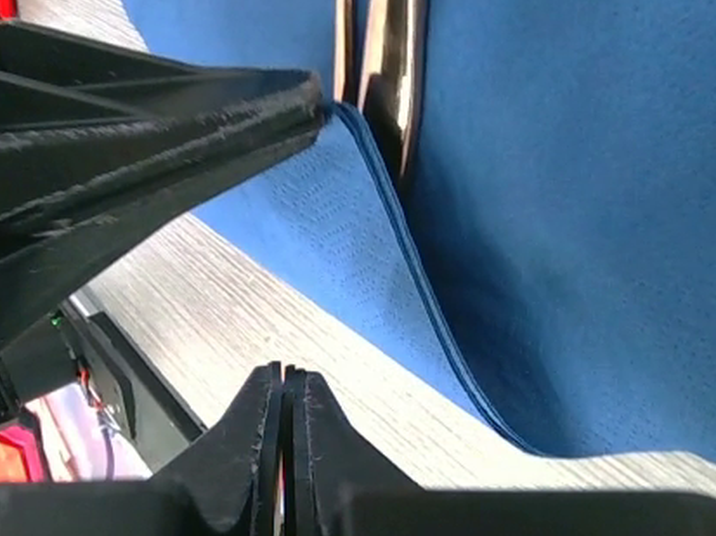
- Is the spot at pixel (274,183) in excess of 100 millimeters from the lens?
(1) Yes (2) No
- 1
- Is the spot at pixel (711,165) in excess of 54 millimeters from the lens?
(1) No (2) Yes
- 2
- Is the spot at pixel (377,401) in excess of 110 millimeters from the lens?
(1) Yes (2) No
- 1
